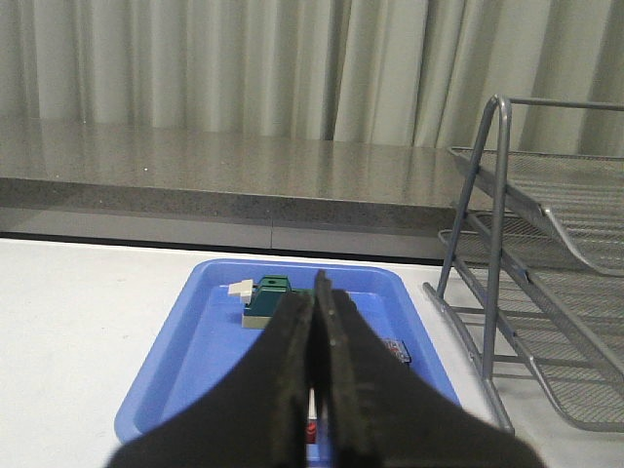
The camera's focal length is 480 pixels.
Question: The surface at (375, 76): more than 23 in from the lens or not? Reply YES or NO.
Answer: YES

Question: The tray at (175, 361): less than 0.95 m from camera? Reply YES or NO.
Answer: YES

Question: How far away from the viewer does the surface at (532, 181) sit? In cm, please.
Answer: 64.4 cm

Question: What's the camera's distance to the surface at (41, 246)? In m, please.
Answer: 0.710 m

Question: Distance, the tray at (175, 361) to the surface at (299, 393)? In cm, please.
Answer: 39.3 cm

